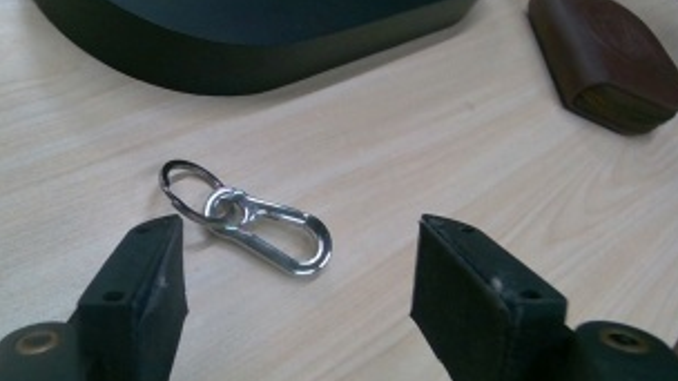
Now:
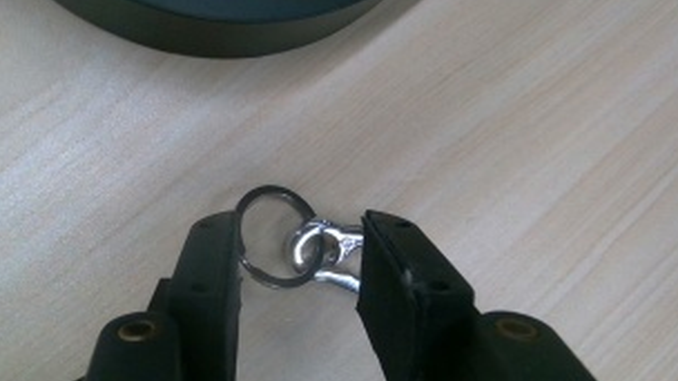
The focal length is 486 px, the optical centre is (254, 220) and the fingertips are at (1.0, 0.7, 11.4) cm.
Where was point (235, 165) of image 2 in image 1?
[170, 150]
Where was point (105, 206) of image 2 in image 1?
[63, 154]
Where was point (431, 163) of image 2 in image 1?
[324, 184]
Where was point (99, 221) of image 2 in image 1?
[54, 162]
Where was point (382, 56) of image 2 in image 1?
[286, 114]
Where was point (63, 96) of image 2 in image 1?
[52, 84]
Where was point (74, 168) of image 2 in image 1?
[47, 125]
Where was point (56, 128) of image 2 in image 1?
[39, 100]
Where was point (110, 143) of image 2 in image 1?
[78, 117]
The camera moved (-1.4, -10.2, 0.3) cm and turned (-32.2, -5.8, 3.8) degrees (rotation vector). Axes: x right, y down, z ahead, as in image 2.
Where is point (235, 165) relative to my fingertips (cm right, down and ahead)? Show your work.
In image 1: (170, 150)
Lens distortion: small
With the camera's turn undone = (170, 150) rotated by (32.2, 5.8, -3.8) degrees = (188, -183)
Parallax in y = -183 - 165 = -348 px
Pixels from centre = -183 - 220 = -403 px
Depth = (focal length * move down - pixels from centre * move ahead) / parallax = (486 * (-10.2) - (-403) * 0.3) / (-348) = (-4957.2 - (-120.9)) / (-348) = -4836.3 / (-348) = 13.9 cm
Right of the camera = (x - centre x) * depth / focal length = (235 - 254) * 13.9 / 486 = -0.5 cm
Down from the camera = (y - centre y) * depth / focal length = (165 - 220) * 13.9 / 486 = -1.6 cm
Offset = (right, down, depth) - fingertips = (-0.5, -1.6, 13.9) - (1.0, 0.7, 11.4) = (-1.5, -2.3, 2.5) cm
Is that point where the fingertips would close? no
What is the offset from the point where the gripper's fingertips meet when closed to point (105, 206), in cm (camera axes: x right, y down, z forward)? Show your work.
In image 1: (63, 154)
Lens distortion: small
With the camera's turn undone = (63, 154) rotated by (32.2, 5.8, -3.8) degrees = (60, -159)
Parallax in y = -159 - 206 = -365 px
Pixels from centre = -159 - 220 = -379 px
Depth = (focal length * move down - pixels from centre * move ahead) / parallax = (486 * (-10.2) - (-379) * 0.3) / (-365) = (-4957.2 - (-113.7)) / (-365) = -4843.5 / (-365) = 13.3 cm
Right of the camera = (x - centre x) * depth / focal length = (105 - 254) * 13.3 / 486 = -4.1 cm
Down from the camera = (y - centre y) * depth / focal length = (206 - 220) * 13.3 / 486 = -0.4 cm
Offset = (right, down, depth) - fingertips = (-4.1, -0.4, 13.3) - (1.0, 0.7, 11.4) = (-5.1, -1.1, 1.9) cm
Is that point where the fingertips would close? no
